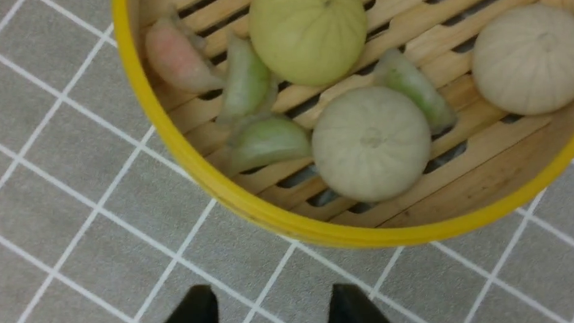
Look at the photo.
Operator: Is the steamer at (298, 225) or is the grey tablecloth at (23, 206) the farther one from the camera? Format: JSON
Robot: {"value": "grey tablecloth"}
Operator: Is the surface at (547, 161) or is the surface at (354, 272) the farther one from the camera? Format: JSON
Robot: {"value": "surface at (354, 272)"}
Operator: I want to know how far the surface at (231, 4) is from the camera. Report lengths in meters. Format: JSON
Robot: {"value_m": 0.276}
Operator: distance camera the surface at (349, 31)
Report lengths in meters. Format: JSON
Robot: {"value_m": 0.245}
